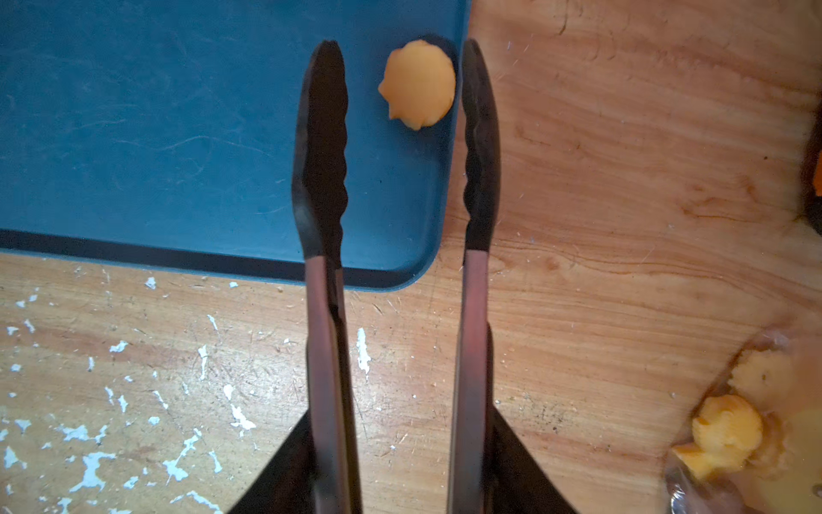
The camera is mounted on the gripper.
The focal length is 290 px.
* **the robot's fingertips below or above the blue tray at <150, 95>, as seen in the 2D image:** Below.
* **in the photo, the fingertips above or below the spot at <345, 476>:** Above.
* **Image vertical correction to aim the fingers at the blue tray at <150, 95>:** Up.
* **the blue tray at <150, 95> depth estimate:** 6.5 in.
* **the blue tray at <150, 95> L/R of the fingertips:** Left.
